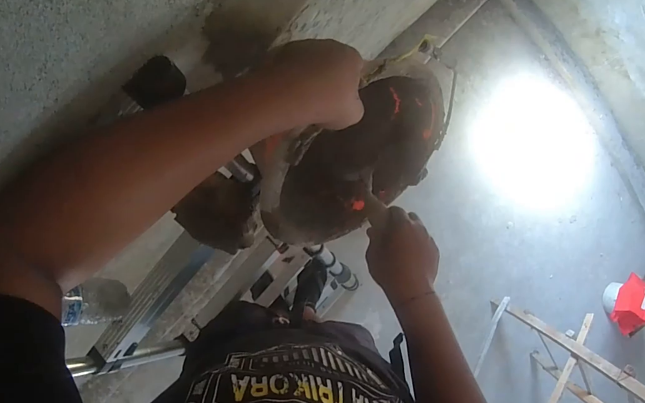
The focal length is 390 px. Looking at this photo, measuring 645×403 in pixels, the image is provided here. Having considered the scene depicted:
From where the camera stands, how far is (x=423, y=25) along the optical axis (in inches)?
81.63

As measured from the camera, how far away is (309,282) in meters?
1.25

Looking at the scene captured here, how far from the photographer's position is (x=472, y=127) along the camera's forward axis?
229.7 centimetres

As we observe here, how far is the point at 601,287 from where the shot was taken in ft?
7.33

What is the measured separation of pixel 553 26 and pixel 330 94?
2623 mm

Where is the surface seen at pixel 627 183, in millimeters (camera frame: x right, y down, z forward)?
(2242, -211, 2179)

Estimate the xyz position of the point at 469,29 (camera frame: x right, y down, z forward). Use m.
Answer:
(0.949, -1.121, 2.187)

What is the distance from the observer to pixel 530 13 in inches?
83.38

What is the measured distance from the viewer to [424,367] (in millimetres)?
398

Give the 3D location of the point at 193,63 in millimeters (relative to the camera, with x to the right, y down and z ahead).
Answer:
(-130, -146, 366)

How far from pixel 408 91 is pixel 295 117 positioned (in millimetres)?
302

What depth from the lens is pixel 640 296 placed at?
1.79 metres

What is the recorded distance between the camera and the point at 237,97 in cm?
27.2

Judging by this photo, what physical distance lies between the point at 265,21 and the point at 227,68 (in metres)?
0.07

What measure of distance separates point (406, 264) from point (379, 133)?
215 mm

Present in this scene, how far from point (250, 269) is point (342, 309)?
1214mm

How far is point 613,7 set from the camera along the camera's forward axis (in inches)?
63.47
